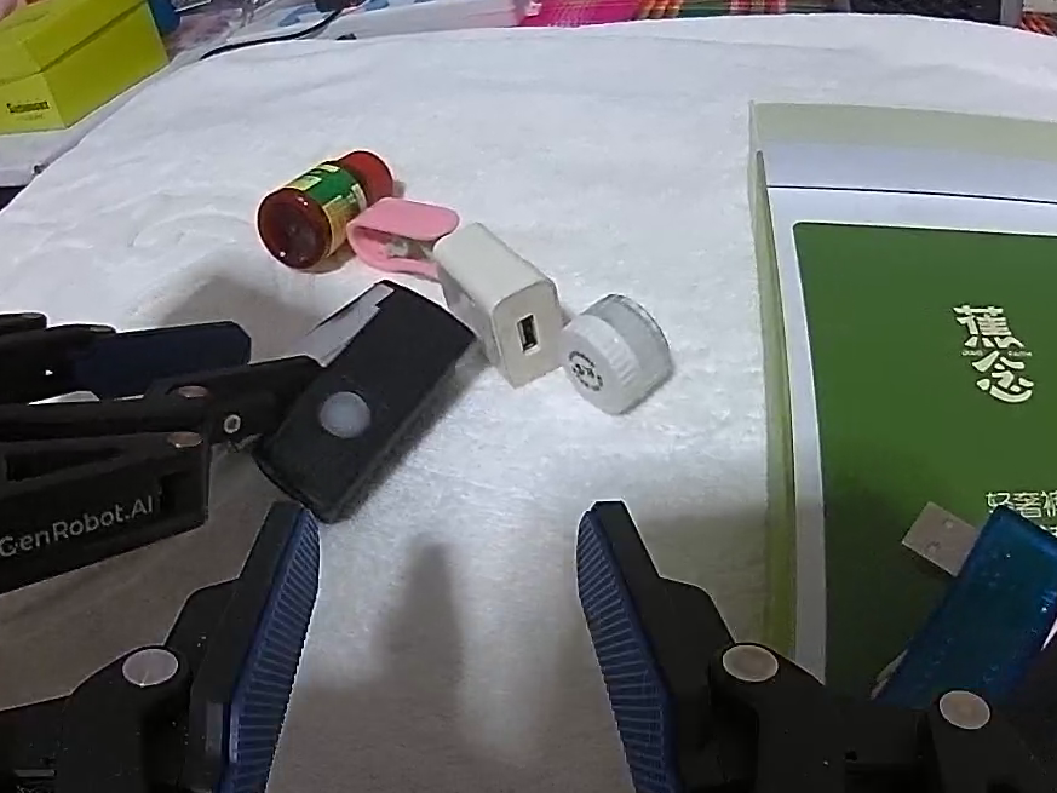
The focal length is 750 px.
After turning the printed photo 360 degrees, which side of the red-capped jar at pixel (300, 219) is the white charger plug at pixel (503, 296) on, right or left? Right.
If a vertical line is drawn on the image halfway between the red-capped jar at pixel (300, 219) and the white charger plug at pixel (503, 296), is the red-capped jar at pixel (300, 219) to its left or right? Left.
